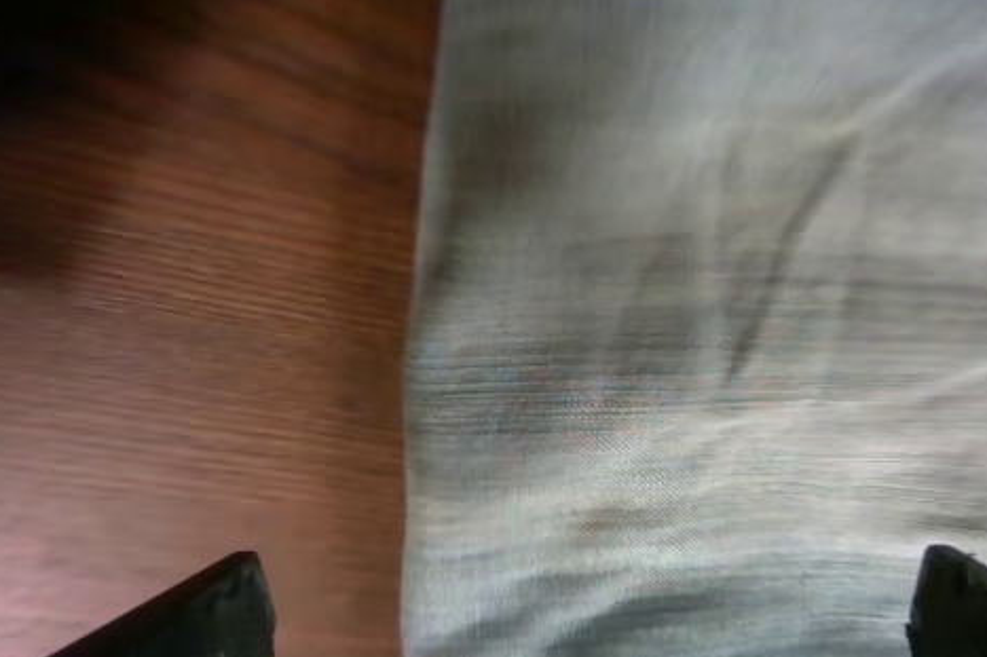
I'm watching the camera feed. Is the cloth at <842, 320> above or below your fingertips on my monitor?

above

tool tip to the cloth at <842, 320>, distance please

9.6 cm

